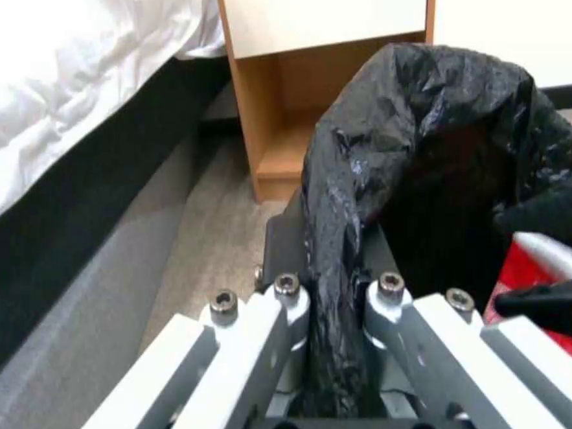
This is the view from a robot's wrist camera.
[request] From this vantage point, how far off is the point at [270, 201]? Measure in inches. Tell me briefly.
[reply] Roughly 31.4 inches.
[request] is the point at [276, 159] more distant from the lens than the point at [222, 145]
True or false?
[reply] False.
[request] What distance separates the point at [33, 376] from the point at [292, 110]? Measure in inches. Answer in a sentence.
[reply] It comes to 31.5 inches.
